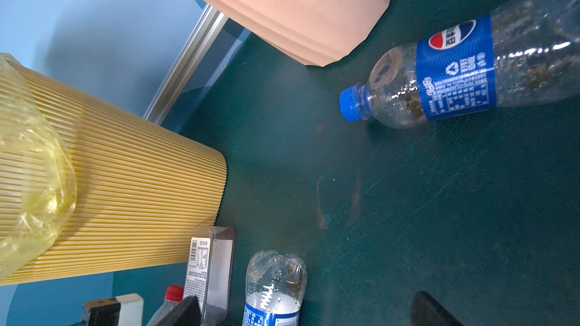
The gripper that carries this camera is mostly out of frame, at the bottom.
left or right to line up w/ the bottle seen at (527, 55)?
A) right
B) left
A
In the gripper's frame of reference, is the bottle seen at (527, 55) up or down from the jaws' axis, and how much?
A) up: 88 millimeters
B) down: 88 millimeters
A
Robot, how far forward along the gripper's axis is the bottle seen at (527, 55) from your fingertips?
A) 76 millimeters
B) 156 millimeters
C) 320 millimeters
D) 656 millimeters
A
